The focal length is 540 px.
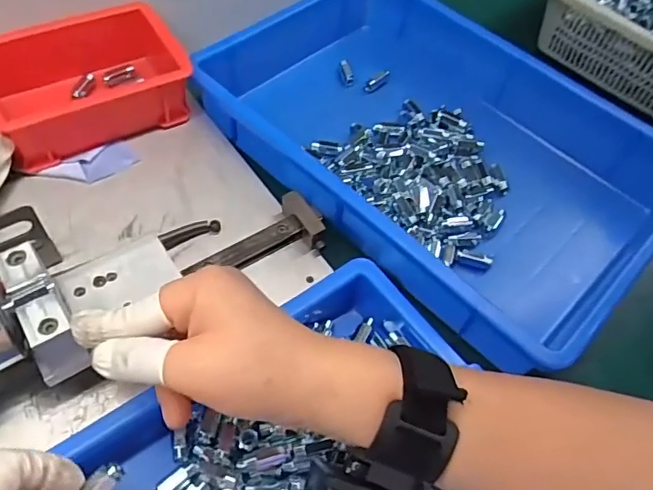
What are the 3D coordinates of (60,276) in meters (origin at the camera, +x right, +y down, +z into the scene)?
(-0.162, 0.019, 0.323)

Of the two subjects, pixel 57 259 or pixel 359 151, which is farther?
pixel 359 151

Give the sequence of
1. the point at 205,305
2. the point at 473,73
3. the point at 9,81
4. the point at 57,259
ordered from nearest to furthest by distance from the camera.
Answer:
1. the point at 205,305
2. the point at 57,259
3. the point at 9,81
4. the point at 473,73

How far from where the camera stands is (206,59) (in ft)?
1.480

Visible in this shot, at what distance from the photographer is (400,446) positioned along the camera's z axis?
0.251 m

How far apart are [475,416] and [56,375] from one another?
0.221 metres

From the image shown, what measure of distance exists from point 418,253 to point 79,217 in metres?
0.247

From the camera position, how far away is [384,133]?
1.618ft

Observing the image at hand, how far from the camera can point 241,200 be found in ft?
1.349

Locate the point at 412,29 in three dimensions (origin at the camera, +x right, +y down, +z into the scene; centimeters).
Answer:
(8.5, -21.5, 54.4)

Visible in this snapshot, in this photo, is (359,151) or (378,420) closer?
(378,420)

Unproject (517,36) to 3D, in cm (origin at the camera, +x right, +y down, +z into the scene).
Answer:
(20.8, -22.8, 60.0)

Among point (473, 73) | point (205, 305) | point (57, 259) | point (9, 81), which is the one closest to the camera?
point (205, 305)

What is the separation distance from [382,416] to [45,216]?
28.9 cm

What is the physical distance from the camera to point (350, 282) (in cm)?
37.2

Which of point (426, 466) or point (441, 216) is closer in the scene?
point (426, 466)

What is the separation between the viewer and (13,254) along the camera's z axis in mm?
287

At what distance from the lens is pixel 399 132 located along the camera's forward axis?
0.497m

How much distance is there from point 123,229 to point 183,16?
441mm

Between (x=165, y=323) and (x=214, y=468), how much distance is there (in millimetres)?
116

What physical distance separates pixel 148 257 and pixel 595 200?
1.301ft

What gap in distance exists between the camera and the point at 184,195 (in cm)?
41.0

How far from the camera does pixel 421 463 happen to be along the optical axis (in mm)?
254
